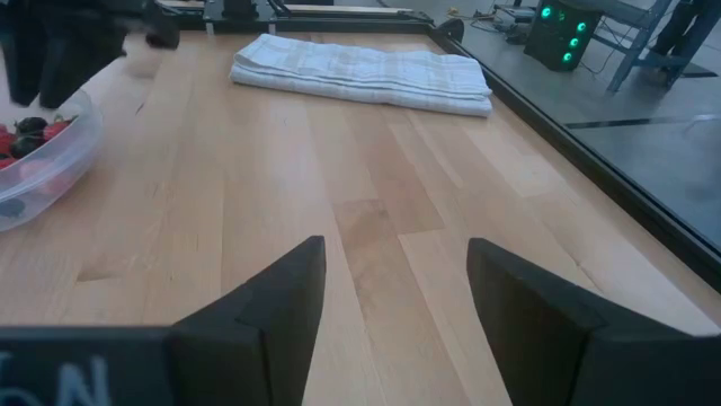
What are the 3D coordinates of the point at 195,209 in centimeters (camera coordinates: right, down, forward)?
(-13.7, 0.7, 30.6)

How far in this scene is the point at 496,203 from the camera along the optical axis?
1.144 feet

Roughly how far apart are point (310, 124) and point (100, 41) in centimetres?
20.8

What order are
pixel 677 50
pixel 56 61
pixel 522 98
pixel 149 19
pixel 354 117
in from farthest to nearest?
pixel 677 50
pixel 522 98
pixel 354 117
pixel 149 19
pixel 56 61

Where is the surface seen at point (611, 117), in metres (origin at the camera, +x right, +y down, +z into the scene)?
(1.736, -0.567, 2.476)

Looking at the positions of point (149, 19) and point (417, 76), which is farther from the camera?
point (417, 76)

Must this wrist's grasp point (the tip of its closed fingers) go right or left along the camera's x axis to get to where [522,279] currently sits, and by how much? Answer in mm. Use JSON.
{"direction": "right", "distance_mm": 24}

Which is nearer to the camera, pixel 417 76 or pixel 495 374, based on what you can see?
pixel 495 374

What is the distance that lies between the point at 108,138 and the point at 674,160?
8.994 feet

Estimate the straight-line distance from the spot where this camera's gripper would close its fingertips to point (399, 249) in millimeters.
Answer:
187

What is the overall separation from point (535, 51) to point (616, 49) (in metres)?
0.608

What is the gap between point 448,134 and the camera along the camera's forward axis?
1.442ft

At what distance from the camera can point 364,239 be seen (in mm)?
299

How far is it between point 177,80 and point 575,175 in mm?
503

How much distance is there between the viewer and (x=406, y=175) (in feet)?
1.214

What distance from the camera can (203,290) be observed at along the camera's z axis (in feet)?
0.815

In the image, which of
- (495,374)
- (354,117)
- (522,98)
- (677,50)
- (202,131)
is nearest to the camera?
(495,374)

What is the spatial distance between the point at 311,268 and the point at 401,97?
0.422m

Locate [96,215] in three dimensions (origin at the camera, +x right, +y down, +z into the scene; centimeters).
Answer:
(-21.0, 1.2, 29.0)

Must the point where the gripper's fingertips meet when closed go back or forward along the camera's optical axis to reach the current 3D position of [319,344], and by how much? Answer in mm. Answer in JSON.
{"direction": "forward", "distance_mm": 118}

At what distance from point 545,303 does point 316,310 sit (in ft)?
0.177

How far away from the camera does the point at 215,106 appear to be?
1.441ft

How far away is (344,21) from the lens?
703 millimetres

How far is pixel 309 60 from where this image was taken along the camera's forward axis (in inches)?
20.89

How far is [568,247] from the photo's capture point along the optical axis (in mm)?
313

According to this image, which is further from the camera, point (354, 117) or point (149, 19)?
point (354, 117)

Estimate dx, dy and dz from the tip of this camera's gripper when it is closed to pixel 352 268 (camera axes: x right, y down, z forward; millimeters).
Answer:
(-15, 33, 165)
